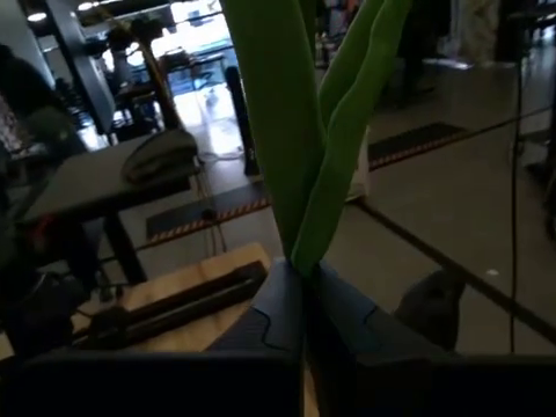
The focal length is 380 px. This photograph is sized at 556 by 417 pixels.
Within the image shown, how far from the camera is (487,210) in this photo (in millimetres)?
2332

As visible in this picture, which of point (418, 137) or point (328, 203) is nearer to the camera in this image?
point (328, 203)

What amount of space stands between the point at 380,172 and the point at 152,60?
2.250 metres

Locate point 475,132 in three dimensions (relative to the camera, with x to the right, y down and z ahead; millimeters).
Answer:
(1766, -679, 3423)

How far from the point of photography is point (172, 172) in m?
0.979

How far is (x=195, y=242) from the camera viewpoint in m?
2.688

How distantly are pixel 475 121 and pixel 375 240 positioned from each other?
211.8 cm

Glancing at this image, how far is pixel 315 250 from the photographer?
0.313ft

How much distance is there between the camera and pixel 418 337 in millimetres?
65

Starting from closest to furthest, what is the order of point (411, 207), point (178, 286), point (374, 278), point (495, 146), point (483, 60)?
point (178, 286), point (374, 278), point (411, 207), point (495, 146), point (483, 60)

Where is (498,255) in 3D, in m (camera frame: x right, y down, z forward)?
(1.125, 0.240, 1.951)

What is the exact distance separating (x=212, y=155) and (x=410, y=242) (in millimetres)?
2694

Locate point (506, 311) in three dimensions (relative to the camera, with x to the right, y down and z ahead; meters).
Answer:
(0.975, 0.438, 1.628)

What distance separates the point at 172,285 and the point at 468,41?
18.518 feet

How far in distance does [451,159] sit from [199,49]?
3063mm

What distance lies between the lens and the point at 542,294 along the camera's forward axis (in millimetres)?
1672

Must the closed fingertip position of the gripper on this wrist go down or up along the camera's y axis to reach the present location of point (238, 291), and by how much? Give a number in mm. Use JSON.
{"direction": "down", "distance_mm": 136}

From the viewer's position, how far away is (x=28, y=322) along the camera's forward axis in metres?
0.406

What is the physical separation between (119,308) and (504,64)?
604.7 cm

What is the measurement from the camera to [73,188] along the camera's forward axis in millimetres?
1023

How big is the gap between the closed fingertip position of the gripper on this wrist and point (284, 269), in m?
0.013

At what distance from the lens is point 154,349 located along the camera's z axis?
626 millimetres

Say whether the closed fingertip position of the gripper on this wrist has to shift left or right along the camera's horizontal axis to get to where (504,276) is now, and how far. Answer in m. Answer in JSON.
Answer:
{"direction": "right", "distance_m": 1.065}

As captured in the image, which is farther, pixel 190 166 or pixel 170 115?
pixel 170 115

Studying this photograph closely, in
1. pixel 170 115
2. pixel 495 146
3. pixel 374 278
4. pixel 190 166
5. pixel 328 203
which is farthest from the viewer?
pixel 495 146

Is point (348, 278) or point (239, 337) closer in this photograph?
point (239, 337)

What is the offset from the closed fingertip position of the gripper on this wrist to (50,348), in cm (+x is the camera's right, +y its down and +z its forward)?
(-27.1, 14.2, 31.6)
